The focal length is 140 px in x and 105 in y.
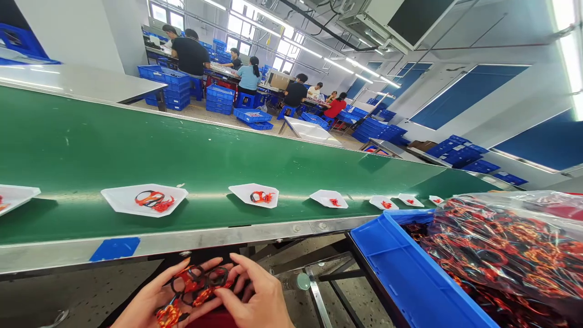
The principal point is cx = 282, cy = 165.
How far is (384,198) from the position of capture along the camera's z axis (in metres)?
0.572

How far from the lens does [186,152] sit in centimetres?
43.9

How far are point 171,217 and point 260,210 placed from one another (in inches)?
7.15

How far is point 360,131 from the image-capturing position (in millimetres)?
4051

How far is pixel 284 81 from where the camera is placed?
2674 millimetres

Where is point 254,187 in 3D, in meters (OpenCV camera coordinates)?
(-0.072, 0.076, 0.370)

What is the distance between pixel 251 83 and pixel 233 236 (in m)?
2.858

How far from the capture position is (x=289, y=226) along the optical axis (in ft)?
1.116

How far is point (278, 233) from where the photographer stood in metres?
0.319

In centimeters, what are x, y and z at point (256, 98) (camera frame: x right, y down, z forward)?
(-55.8, -189.8, 307.3)

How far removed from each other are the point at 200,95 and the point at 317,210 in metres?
3.133

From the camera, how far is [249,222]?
324 mm

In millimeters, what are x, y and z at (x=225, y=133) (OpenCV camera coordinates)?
(-244, -182, 610)

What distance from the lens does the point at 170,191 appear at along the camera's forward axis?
11.56 inches

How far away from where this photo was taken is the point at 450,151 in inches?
216.61
